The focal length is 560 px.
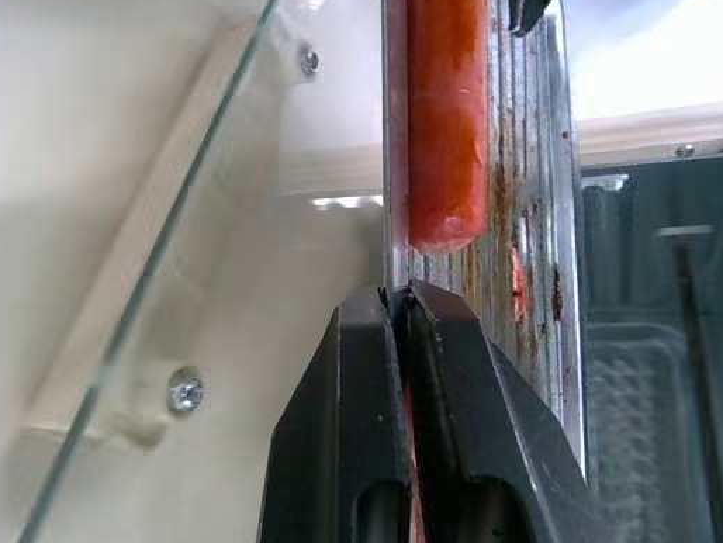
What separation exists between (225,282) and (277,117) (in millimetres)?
72

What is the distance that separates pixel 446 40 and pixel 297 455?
7.1cm

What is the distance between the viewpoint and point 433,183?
0.095 m

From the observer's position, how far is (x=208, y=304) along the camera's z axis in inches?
6.93

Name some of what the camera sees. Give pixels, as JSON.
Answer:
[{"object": "door", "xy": [186, 266]}]

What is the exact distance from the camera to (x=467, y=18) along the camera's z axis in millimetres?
94

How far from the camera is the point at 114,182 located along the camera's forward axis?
149 millimetres

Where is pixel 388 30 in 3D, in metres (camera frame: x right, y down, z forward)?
(0.005, -0.042, 0.095)

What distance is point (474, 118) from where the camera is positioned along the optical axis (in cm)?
9.5

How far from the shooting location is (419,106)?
95mm

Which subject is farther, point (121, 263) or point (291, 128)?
point (291, 128)

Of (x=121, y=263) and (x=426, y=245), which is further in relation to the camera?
(x=121, y=263)

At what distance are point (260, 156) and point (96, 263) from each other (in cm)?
8.2

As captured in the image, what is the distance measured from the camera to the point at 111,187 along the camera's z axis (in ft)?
0.486

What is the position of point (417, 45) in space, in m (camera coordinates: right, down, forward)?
(0.010, -0.039, 0.095)

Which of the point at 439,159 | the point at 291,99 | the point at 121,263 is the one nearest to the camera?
the point at 439,159

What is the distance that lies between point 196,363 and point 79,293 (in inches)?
1.73

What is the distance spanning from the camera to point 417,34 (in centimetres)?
9.5
